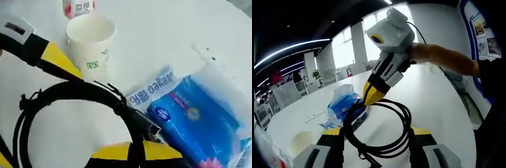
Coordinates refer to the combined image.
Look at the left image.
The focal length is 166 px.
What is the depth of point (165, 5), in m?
0.51
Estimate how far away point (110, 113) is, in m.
0.23
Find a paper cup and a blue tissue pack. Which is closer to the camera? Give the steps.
Paper cup: pixel (91, 44), depth ≈ 20.1 cm
Blue tissue pack: pixel (200, 124), depth ≈ 18.0 cm
Compare the depths: 18.0 < 20.1
Answer: blue tissue pack
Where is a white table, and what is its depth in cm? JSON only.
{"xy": [197, 26], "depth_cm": 44.9}
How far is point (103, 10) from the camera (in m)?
0.42
